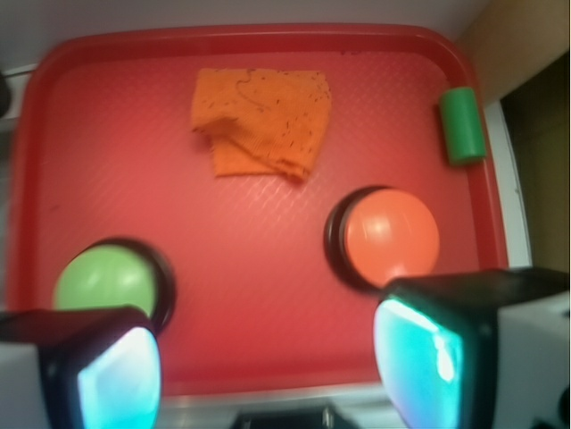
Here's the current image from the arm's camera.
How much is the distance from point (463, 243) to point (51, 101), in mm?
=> My estimate is 380 mm.
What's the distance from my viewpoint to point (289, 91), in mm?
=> The camera is 226 mm from point (289, 91).
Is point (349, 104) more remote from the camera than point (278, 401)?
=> yes
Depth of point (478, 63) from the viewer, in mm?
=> Approximately 248 mm.
